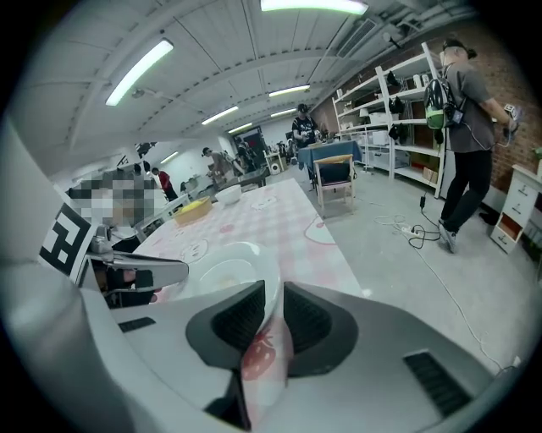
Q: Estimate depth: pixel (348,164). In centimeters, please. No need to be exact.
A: 116 centimeters
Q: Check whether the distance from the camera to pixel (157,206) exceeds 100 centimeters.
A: Yep
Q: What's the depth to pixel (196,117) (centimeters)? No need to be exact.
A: 312 centimeters
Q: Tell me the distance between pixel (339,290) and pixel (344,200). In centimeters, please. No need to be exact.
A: 192 centimeters
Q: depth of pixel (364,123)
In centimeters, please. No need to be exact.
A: 220 centimeters
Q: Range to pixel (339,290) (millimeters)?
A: 108 millimeters
